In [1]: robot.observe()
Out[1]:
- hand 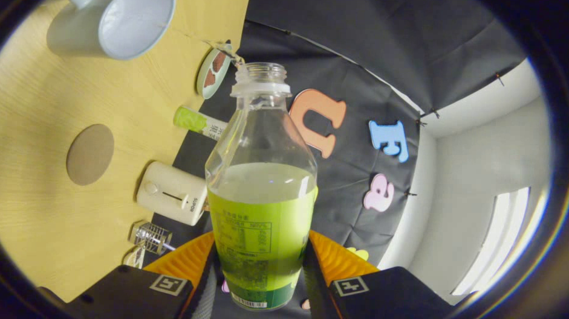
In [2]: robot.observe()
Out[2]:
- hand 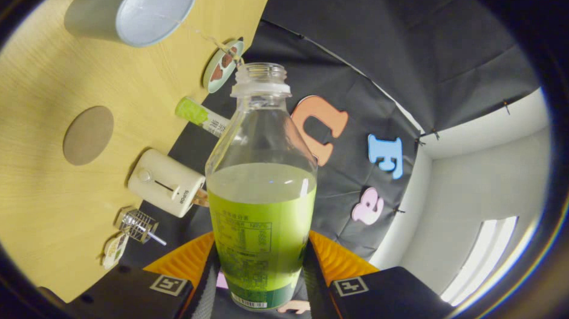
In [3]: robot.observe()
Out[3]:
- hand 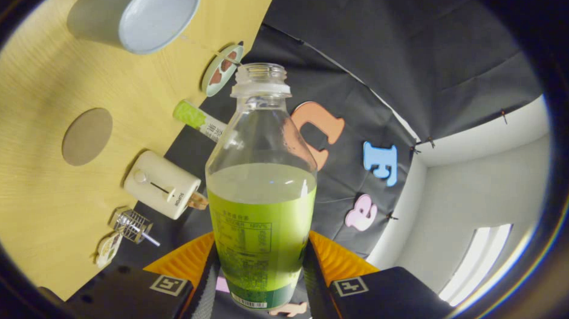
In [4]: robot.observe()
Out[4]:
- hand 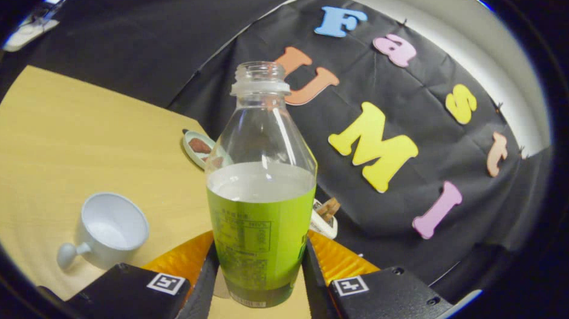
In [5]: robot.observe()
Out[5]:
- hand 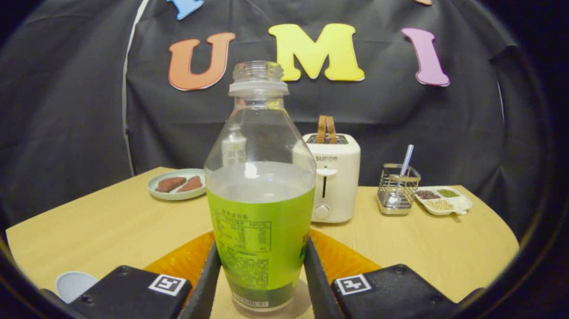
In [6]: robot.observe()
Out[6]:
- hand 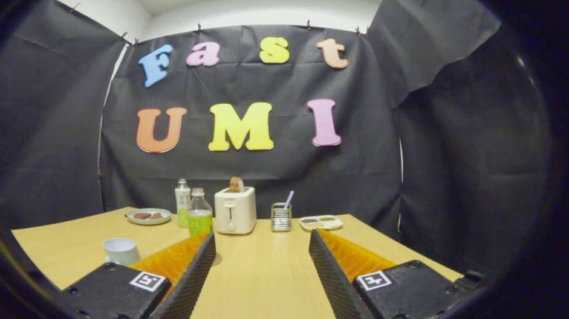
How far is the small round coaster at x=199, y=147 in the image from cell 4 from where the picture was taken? 62cm
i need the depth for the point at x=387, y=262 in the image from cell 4 65cm
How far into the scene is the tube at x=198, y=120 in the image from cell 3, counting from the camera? 47cm
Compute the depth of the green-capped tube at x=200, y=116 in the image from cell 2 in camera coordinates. 47cm
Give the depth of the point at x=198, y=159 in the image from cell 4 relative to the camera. 56cm
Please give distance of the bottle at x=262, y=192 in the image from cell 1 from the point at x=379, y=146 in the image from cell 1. 111cm
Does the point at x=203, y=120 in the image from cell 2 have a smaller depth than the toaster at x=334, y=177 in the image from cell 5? No
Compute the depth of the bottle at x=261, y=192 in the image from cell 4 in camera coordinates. 9cm
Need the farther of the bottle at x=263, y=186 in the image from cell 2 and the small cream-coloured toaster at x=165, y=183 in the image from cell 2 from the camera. The small cream-coloured toaster
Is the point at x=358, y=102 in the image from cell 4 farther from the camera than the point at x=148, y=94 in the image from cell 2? Yes
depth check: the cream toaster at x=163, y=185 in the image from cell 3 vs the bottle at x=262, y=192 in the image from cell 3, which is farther The cream toaster
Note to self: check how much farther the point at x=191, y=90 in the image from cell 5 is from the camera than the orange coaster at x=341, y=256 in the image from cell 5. 57cm
